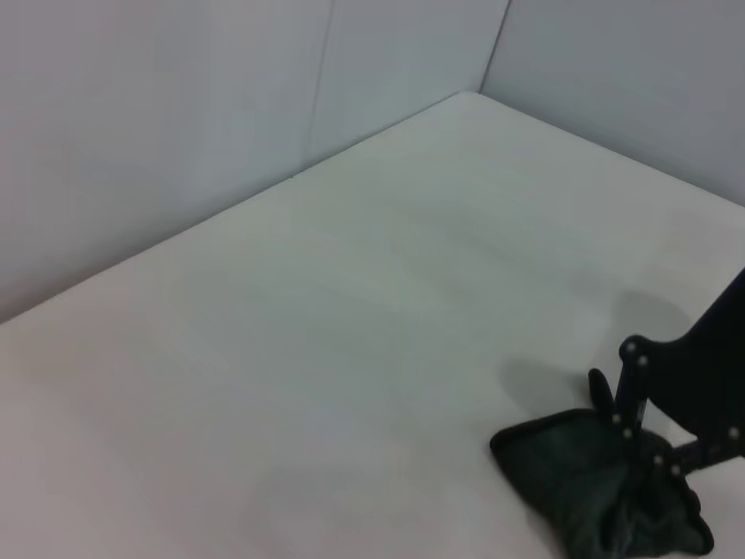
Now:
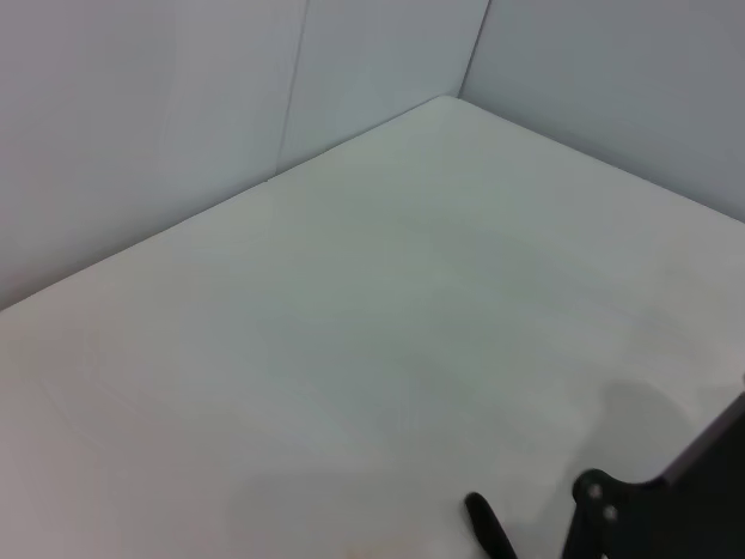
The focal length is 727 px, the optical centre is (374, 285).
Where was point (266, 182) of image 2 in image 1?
[291, 178]
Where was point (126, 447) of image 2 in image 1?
[164, 432]
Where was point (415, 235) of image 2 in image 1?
[437, 229]
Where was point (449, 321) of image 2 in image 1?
[471, 313]
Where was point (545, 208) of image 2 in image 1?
[566, 203]
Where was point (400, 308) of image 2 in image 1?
[423, 301]
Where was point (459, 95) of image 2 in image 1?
[480, 90]
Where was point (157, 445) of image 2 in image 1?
[193, 432]
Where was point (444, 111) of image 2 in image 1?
[464, 107]
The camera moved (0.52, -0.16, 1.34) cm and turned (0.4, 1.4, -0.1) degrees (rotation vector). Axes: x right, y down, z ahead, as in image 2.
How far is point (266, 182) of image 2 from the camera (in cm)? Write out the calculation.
In image 1: (291, 178)
Lens distortion: small
Corrected for the turn = (291, 178) rotated by (-0.4, -1.4, 0.1) degrees = (273, 183)
Disparity in x = 273 - 266 = 7 px, too small to triangulate
Estimated depth ≈ 63.6 cm
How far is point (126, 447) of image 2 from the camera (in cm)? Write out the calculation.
In image 1: (164, 432)
Lens distortion: small
Corrected for the turn = (164, 432) rotated by (-0.4, -1.4, 0.1) degrees = (144, 438)
Disparity in x = 144 - 126 = 18 px
Pixels from centre = 144 - 374 = -230 px
Depth = (focal length · move right - pixels from centre · move ahead) / disparity = (727 · 0.52 - (-230) · 1.34) / 18 = (378.04 - (-308.2)) / 18 = 686.24 / 18 = 38.1 cm
